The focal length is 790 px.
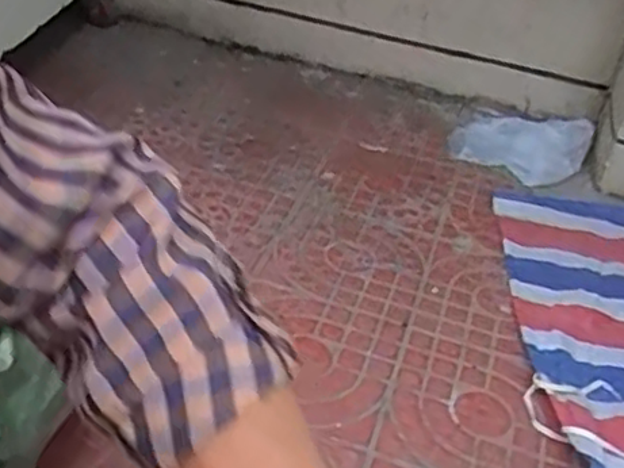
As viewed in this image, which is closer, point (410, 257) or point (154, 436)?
point (154, 436)

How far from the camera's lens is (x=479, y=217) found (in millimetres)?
1435

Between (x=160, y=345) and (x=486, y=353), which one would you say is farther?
(x=486, y=353)

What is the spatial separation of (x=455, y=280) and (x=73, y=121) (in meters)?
1.01

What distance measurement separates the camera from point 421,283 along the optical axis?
1.26m

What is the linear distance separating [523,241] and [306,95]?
0.62 m

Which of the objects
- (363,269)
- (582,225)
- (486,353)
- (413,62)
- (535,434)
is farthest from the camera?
(413,62)

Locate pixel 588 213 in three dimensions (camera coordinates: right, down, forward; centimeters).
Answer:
(49.4, -3.8, 143.4)

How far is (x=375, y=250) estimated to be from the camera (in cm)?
131.9

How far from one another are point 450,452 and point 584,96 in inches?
36.05

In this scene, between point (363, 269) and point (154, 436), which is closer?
point (154, 436)

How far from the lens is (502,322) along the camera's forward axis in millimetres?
1203

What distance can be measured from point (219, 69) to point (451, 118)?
1.693 ft

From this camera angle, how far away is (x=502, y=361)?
3.689 feet

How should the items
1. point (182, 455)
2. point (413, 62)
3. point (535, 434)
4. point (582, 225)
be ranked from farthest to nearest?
point (413, 62) > point (582, 225) > point (535, 434) > point (182, 455)

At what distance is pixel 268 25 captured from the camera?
1.68 metres

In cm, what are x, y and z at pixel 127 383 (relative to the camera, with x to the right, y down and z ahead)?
(-6.7, 5.5, 28.9)

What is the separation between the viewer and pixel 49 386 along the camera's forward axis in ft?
2.68

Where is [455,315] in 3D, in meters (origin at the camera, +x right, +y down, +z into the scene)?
(0.219, 0.125, 1.216)

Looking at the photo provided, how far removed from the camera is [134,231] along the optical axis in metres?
0.30

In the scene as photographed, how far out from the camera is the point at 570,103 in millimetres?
1633

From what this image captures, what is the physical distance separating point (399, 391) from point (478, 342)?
155mm

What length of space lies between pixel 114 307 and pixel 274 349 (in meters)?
0.06
